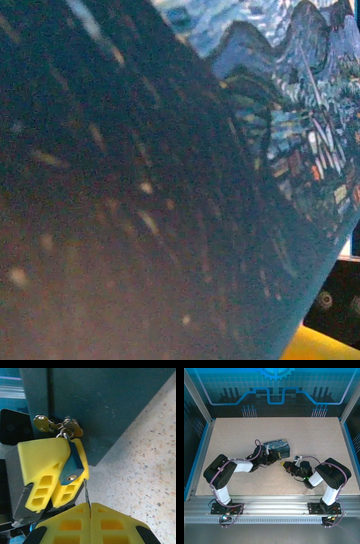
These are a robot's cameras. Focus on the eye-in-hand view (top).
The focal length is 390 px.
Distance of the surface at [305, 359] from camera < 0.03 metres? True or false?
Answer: False.
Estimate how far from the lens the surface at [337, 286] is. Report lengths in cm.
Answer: 17.7 centimetres.
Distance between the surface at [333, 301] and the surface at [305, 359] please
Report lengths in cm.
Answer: 12.7 centimetres.
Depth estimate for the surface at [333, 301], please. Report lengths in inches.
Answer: 7.0 inches.
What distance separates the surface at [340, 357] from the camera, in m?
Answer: 0.064 metres.
